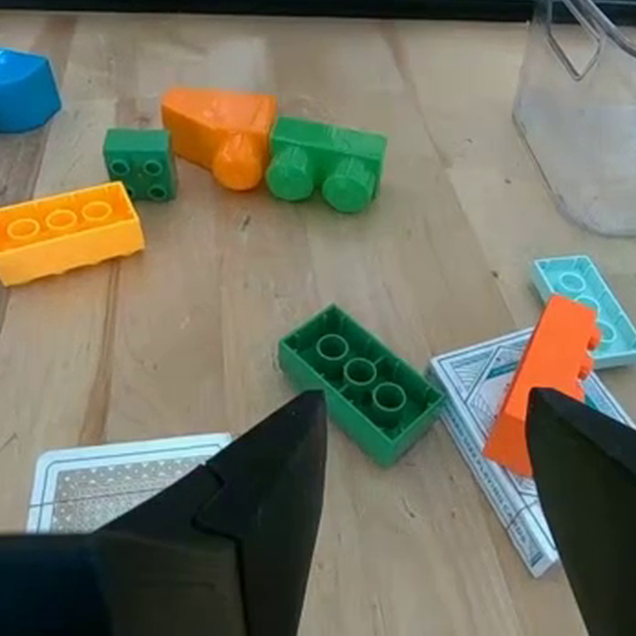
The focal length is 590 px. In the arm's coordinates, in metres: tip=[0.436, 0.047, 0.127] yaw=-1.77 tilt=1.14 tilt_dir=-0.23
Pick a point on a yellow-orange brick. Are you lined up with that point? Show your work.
Yellow-orange brick: at (61, 233)
Spot straight below the gripper: (377, 621)
Error right in the picture ≈ -0.146 m
Error up in the picture ≈ 0.147 m
Picture right, in the arm's axes = (cos(yaw), sin(yaw)) = (cos(-1.77), sin(-1.77)) = (-0.198, -0.980)
Picture up, in the arm's axes = (-sin(yaw), cos(yaw)) = (0.980, -0.198)
Move = error right × picture right + error up × picture up = -0.146 × (-0.198, -0.980) + 0.147 × (0.980, -0.198) = (0.173, 0.114) m
Goal = tip + move = (0.436, 0.047) + (0.173, 0.114) = (0.609, 0.161) m
Distance to move = √(0.173² + 0.114²) = 0.207 m
Lined up (within 0.02 m)? 0.207 ≥ 0.02, so no
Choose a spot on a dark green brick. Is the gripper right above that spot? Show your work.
Dark green brick: at (360, 381)
Spot straight below the gripper: (377, 621)
Error right in the picture ≈ -0.008 m
Error up in the picture ≈ 0.085 m
Picture right, in the arm's axes = (cos(yaw), sin(yaw)) = (cos(-1.77), sin(-1.77)) = (-0.198, -0.980)
Picture up, in the arm's axes = (-sin(yaw), cos(yaw)) = (0.980, -0.198)
Move = error right × picture right + error up × picture up = -0.008 × (-0.198, -0.980) + 0.085 × (0.980, -0.198) = (0.085, -0.009) m
Goal = tip + move = (0.436, 0.047) + (0.085, -0.009) = (0.521, 0.038) m
Distance to move = √(0.085² + (-0.009)²) = 0.085 m
Lined up (within 0.02 m)? 0.085 ≥ 0.02, so no
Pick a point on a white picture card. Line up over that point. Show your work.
White picture card: at (468, 412)
Spot straight below the gripper: (377, 621)
Error right in the picture ≈ 0.035 m
Error up in the picture ≈ 0.071 m
Picture right, in the arm's axes = (cos(yaw), sin(yaw)) = (cos(-1.77), sin(-1.77)) = (-0.198, -0.980)
Picture up, in the arm's axes = (-sin(yaw), cos(yaw)) = (0.980, -0.198)
Move = error right × picture right + error up × picture up = 0.035 × (-0.198, -0.980) + 0.071 × (0.980, -0.198) = (0.063, -0.048) m
Goal = tip + move = (0.436, 0.047) + (0.063, -0.048) = (0.499, -0.001) m
Distance to move = √(0.063² + (-0.048)²) = 0.079 m
Lined up already (within 0.02 m)? 0.079 ≥ 0.02, so no
